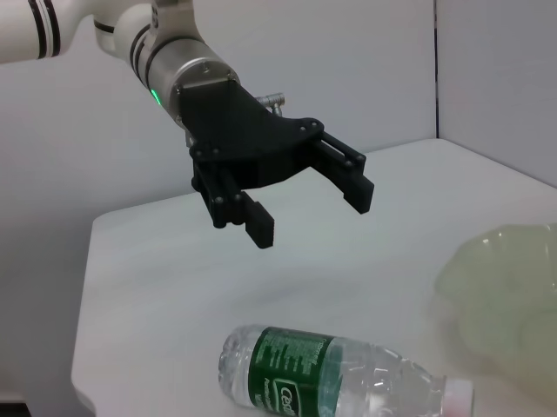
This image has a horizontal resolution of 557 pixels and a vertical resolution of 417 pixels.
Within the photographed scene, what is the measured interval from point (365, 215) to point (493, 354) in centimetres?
29.4

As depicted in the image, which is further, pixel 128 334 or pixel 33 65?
pixel 33 65

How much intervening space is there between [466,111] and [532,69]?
16.7cm

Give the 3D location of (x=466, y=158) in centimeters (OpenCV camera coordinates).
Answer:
(28.3, -8.0, 82.4)

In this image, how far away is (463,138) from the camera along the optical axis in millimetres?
860

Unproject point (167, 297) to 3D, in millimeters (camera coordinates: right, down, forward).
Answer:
(-126, 95, 570)

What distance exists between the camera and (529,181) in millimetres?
714

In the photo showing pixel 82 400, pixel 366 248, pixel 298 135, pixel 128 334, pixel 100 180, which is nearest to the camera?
pixel 298 135

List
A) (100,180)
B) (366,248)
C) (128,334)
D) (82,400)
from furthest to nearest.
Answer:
(100,180) → (366,248) → (128,334) → (82,400)

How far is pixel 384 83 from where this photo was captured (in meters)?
0.87

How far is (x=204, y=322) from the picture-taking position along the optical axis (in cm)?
51.8

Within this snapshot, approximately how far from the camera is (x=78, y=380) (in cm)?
46.7

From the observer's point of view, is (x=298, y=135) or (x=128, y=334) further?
(x=128, y=334)

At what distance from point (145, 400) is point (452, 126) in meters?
0.67

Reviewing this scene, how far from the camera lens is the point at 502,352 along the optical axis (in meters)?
0.42

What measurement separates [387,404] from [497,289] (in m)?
0.18

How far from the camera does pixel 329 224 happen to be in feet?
2.22

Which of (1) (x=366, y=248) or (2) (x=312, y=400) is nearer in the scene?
(2) (x=312, y=400)

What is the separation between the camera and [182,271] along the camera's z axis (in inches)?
24.33

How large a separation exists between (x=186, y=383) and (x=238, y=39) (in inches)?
20.92

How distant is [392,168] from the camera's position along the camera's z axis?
0.83 m

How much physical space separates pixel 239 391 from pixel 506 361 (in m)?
0.21

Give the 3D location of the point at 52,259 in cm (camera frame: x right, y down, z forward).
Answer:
(-36.9, 7.9, 84.7)
